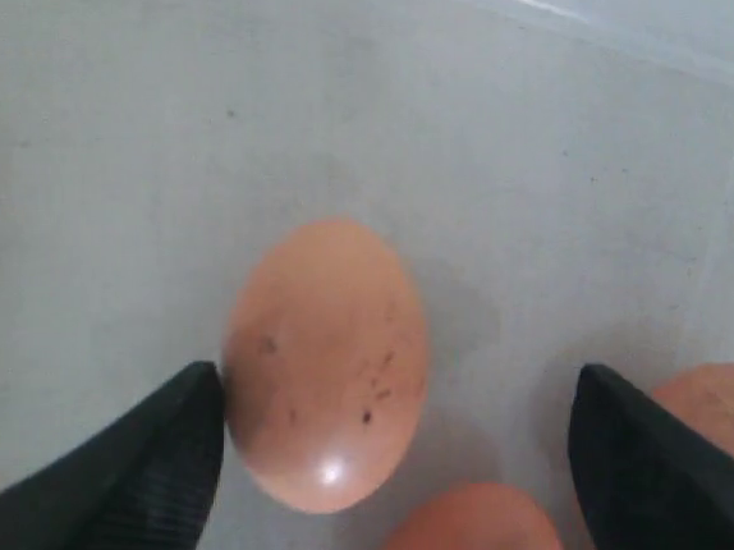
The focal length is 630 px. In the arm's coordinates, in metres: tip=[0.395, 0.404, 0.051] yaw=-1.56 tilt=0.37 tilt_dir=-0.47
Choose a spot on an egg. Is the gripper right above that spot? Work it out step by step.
Egg: at (324, 362)
Going straight down, the gripper lands at: (399, 402)
Gap right in the picture ≈ -0.015 m
Gap up in the picture ≈ 0.008 m
Picture right, in the arm's axes = (cos(yaw), sin(yaw)) = (cos(-1.56), sin(-1.56)) = (0.011, -1.000)
Picture up, in the arm's axes = (-sin(yaw), cos(yaw)) = (1.000, 0.011)
Move = gap right × picture right + gap up × picture up = -0.015 × (0.011, -1.000) + 0.008 × (1.000, 0.011) = (0.008, 0.015) m
Goal = tip + move = (0.395, 0.404) + (0.008, 0.015) = (0.403, 0.419) m
Distance to move = √(0.008² + 0.015²) = 0.017 m
Lined up (within 0.02 m)? 0.017 < 0.02, so yes
